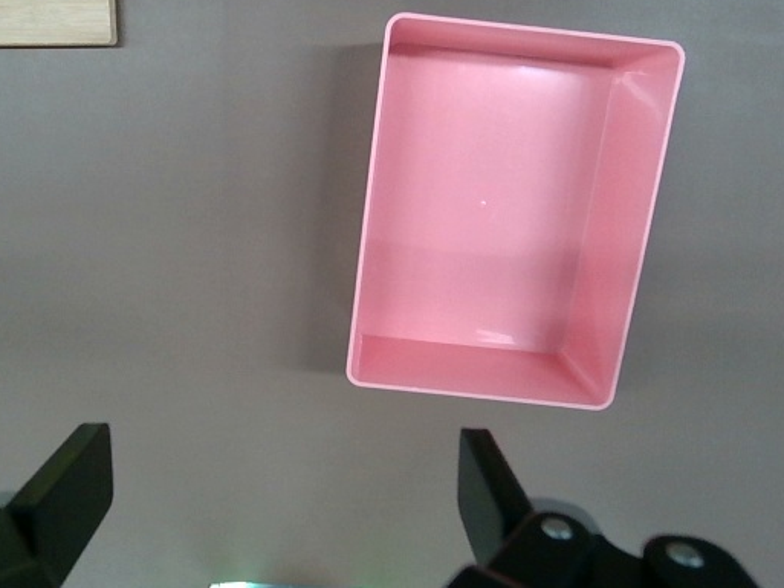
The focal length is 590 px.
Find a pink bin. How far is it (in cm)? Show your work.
Position in the image: (624, 205)
Edge pixels: (494, 399), (536, 27)
Span in pixels = √((536 − 494)² + (399 − 27)²) = 374 px
Real span ≈ 32.5 cm
Depth = focal length × real span ÷ span in pixels = 590 × 32.5 ÷ 374 = 51.3 cm
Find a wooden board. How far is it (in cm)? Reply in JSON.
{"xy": [66, 8], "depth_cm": 56.0}
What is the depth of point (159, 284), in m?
0.621
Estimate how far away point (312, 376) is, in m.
0.636
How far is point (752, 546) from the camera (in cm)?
66.1
